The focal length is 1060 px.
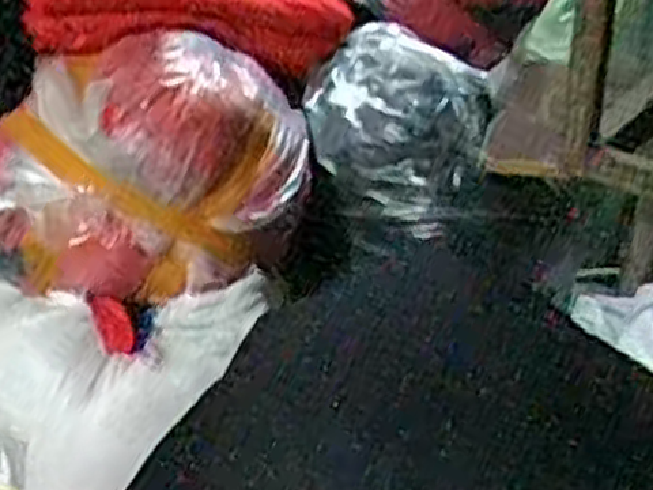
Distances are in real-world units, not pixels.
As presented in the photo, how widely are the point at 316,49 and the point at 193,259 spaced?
0.344 meters

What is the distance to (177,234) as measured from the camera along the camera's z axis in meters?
1.411

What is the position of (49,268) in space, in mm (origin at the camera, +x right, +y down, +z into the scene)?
(-370, 32, 1425)

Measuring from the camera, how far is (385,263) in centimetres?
149.6

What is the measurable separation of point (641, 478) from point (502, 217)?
1.579ft

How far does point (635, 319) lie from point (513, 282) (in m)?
0.184

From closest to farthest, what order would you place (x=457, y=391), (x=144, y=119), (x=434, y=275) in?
(x=457, y=391) < (x=144, y=119) < (x=434, y=275)

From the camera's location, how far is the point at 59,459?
1448mm

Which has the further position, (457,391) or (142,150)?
(142,150)

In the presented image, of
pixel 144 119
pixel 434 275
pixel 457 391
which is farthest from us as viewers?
pixel 434 275

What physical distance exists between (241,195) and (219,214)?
1.59 inches

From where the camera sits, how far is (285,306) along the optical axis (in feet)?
4.713

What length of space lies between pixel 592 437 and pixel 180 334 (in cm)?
56.8

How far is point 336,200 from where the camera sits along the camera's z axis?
4.846 ft

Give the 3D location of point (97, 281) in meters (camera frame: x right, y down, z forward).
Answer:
(-0.303, 0.048, 1.408)

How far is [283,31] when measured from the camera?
1.469 m

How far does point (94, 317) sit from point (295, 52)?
1.502 feet

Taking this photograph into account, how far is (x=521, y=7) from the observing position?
211.2 cm

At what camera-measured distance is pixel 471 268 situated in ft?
4.937

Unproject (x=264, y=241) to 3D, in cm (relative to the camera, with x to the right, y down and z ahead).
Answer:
(-8.4, -0.5, 144.7)

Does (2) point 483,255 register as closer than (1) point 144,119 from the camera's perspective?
No

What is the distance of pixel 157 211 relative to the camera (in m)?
1.396
